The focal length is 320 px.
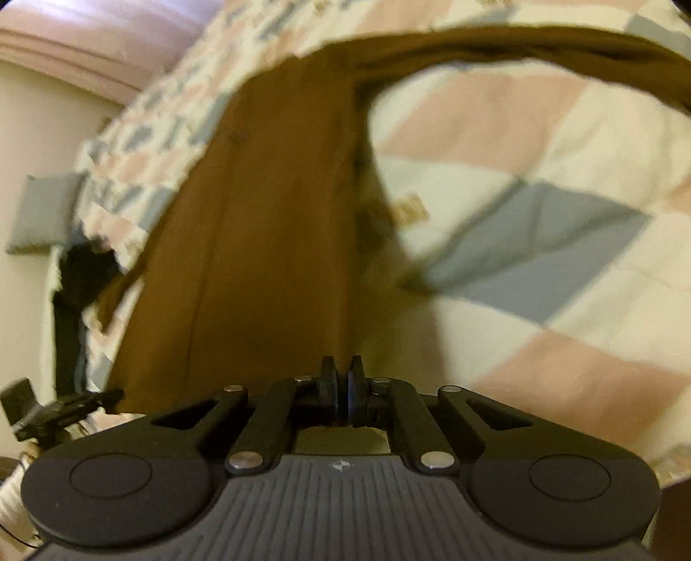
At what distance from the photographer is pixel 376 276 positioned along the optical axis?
24.9 centimetres

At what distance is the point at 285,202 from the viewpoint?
28.4 cm

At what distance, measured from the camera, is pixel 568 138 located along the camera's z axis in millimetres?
181

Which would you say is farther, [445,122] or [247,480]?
[445,122]

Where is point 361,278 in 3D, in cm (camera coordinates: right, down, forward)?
(1.1, -1.1, 25.4)

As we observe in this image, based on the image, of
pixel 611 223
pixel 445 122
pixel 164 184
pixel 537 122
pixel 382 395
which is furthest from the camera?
pixel 164 184

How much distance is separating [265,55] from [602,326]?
64.4 cm

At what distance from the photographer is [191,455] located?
0.057 m

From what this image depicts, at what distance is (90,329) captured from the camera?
2.261 ft

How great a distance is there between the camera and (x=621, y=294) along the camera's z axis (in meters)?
0.150

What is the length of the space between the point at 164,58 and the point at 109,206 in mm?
1246

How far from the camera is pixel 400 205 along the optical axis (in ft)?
0.813

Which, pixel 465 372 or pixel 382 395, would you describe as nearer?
pixel 382 395

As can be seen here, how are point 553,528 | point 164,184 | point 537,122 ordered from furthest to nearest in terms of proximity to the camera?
point 164,184, point 537,122, point 553,528

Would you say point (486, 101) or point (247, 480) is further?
point (486, 101)

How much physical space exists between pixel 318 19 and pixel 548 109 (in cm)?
43.9

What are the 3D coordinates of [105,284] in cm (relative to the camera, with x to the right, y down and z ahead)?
(-65.2, -2.4, 68.4)

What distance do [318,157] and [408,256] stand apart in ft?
0.382

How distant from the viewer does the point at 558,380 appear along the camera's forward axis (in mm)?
164

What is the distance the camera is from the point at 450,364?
20.8 cm

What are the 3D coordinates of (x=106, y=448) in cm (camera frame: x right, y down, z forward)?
(-5.5, 3.5, 5.1)

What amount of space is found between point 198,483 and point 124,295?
2.491ft

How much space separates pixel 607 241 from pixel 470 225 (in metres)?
0.103
